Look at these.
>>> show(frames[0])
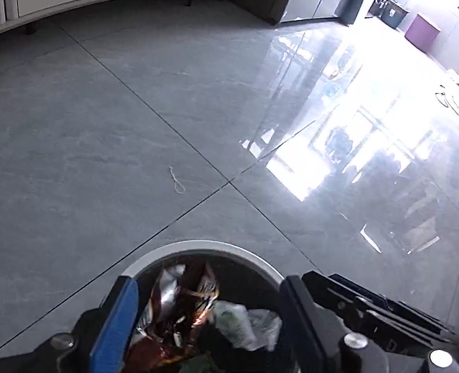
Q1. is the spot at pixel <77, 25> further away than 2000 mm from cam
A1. No.

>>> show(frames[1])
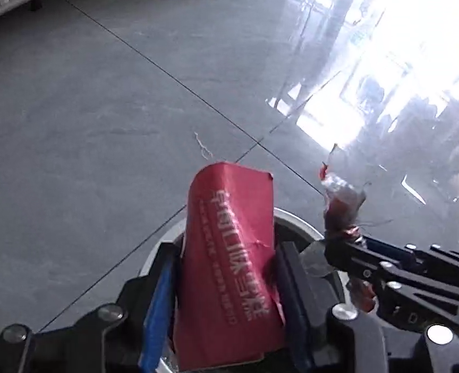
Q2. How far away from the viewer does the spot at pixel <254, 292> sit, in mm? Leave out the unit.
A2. 95

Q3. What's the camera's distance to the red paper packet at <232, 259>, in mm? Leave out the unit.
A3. 101

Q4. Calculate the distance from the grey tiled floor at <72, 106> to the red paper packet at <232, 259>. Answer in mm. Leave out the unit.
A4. 803

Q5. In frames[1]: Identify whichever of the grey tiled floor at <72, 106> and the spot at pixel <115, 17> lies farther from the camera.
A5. spot at pixel <115, 17>

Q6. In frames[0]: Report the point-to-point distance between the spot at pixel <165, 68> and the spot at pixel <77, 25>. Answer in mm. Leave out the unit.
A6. 480

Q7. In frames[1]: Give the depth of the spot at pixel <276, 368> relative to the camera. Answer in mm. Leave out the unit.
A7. 366

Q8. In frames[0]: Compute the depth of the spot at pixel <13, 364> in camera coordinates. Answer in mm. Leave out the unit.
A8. 59

